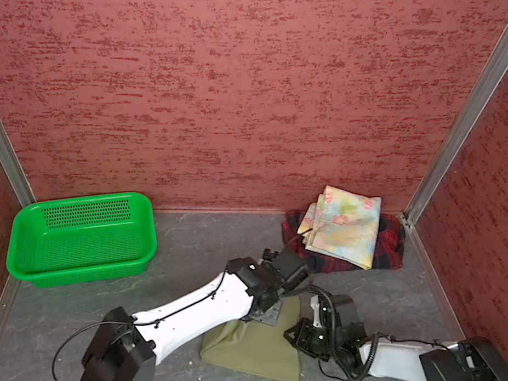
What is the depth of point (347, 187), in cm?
119.0
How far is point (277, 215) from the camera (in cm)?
124.4
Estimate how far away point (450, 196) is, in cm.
110.2
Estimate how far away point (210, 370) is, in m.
0.918
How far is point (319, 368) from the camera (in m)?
0.842
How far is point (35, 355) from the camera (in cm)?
93.5
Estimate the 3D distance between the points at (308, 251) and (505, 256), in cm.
43.7
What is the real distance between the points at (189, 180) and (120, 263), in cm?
34.1
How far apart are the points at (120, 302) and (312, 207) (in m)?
0.618
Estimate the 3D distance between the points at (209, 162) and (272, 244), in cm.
30.0
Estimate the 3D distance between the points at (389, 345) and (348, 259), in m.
0.423
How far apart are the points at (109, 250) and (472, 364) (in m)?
0.885
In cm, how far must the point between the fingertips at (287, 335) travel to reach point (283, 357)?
8.1
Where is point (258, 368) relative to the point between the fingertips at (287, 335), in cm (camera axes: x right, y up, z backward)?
-7.9, -6.1, 6.9
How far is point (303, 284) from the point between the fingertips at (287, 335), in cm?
17.3
